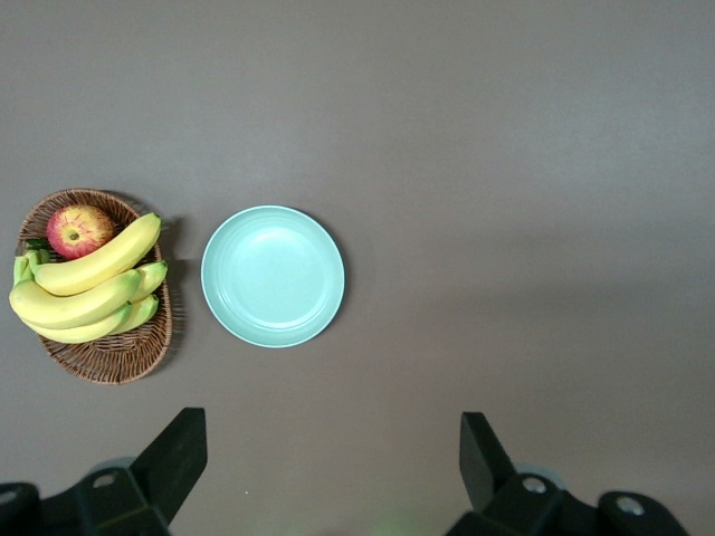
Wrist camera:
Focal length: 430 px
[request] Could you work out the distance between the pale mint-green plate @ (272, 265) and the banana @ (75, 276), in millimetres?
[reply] Approximately 243 mm.
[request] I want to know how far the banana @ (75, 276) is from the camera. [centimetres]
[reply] Approximately 53.5 cm.
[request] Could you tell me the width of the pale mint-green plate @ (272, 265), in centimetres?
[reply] Approximately 19.8 cm.
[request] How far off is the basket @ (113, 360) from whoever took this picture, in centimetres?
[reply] Approximately 63.7 cm.
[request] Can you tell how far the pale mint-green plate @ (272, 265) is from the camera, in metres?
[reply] Approximately 0.612 m.
